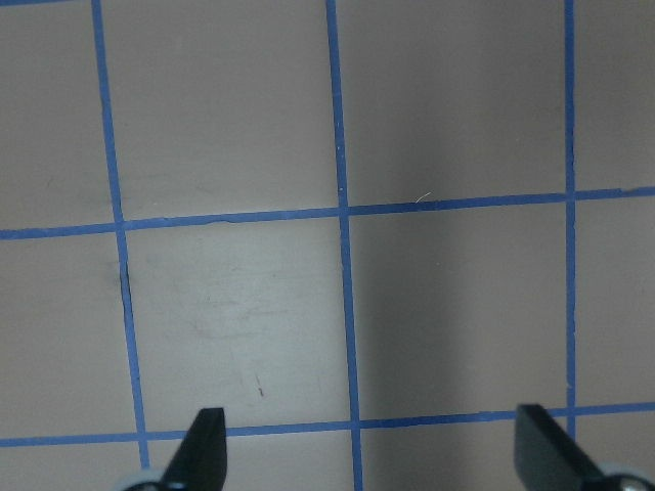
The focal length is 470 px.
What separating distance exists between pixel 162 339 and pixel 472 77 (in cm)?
43.3

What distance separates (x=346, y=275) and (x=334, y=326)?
58 mm

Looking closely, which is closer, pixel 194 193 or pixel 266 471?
pixel 194 193

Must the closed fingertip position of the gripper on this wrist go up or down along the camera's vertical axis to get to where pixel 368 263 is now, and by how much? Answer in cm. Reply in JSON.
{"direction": "up", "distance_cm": 3.8}

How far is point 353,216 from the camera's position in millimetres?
505

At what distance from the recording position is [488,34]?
19.06 inches

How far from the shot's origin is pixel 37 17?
1.591 feet

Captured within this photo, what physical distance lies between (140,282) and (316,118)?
10.22 inches

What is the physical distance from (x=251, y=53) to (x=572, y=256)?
0.401 meters

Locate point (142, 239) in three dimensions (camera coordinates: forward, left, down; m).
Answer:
(0.509, 0.203, -0.005)

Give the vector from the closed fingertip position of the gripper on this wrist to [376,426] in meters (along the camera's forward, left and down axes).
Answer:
(0.369, -0.037, 0.145)

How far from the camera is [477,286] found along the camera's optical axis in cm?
51.2

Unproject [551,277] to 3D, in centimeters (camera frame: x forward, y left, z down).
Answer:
(51.0, -23.6, 3.6)

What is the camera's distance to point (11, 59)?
0.490 m

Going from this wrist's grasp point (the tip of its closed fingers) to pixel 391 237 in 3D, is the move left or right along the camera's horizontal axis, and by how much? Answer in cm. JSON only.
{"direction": "right", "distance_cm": 5.2}

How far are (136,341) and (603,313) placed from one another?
20.12 inches

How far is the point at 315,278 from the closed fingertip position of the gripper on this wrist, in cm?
35.4

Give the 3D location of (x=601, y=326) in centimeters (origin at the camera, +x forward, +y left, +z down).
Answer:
(51.5, -29.4, 9.0)

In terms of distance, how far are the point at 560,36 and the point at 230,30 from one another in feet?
1.109

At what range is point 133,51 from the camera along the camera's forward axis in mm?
488

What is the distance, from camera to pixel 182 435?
1.746 feet

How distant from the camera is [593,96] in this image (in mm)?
490

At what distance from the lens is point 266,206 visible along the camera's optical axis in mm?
505

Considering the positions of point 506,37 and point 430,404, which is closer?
point 506,37
